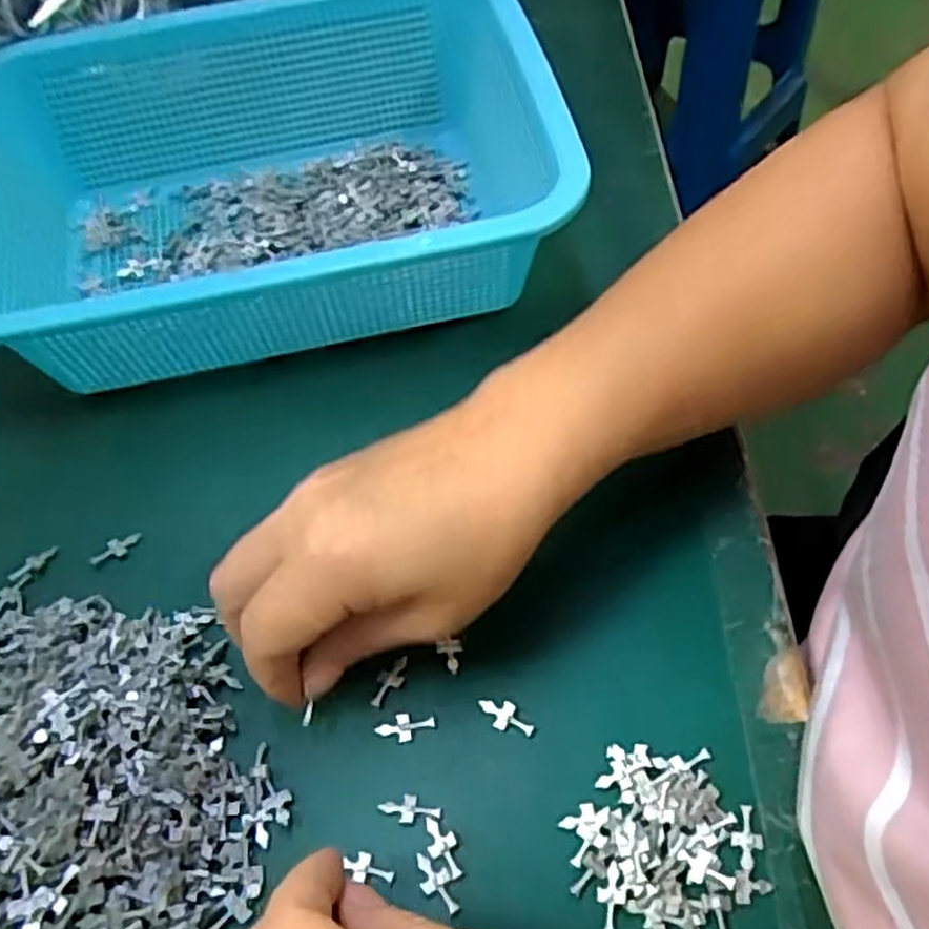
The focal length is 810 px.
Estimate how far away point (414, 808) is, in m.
0.276
